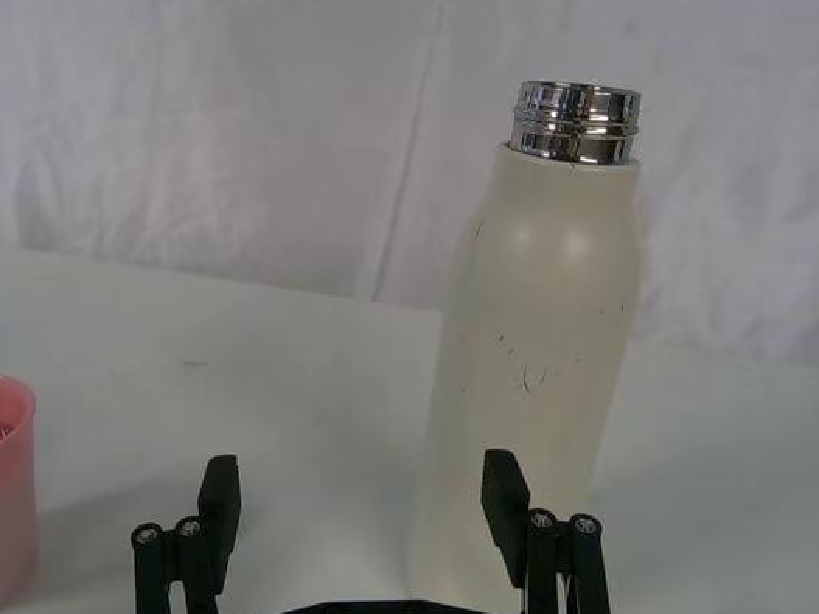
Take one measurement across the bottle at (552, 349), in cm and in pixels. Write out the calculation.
Physical size ≈ 6.1 cm
Edges: (443, 328), (618, 363)
Size in the image = sqrt((618 - 443)^2 + (363 - 328)^2) = 178 px
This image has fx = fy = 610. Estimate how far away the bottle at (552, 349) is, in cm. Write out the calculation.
Depth = focal length * physical size / size in the image = 610 * 6.1 / 178 = 20.9 cm
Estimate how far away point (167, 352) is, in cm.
47.2
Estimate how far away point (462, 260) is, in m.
0.218
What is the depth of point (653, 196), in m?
0.559
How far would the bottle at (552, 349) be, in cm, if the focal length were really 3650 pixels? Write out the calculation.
Depth = focal length * physical size / size in the image = 3650 * 6.1 / 178 = 125.1 cm
